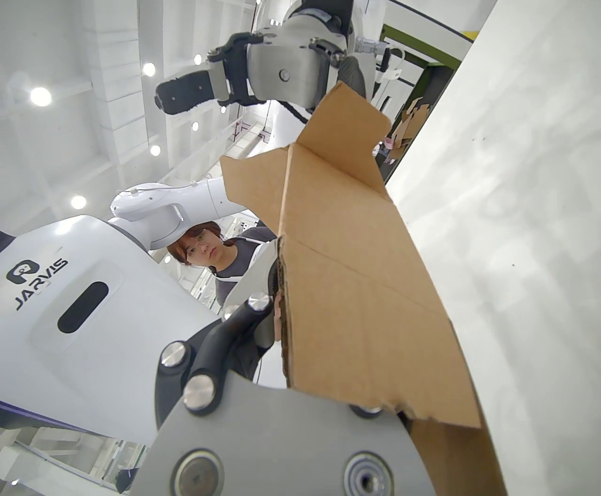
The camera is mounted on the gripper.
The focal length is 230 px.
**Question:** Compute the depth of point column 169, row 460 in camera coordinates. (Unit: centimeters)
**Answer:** 5 centimeters

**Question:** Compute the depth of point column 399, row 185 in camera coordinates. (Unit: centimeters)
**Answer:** 52 centimeters

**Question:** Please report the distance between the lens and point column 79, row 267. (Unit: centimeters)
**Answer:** 27 centimeters

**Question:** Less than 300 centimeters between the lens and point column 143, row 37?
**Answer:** no

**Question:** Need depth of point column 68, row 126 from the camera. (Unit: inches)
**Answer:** 130 inches

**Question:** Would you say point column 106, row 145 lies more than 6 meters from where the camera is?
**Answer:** no

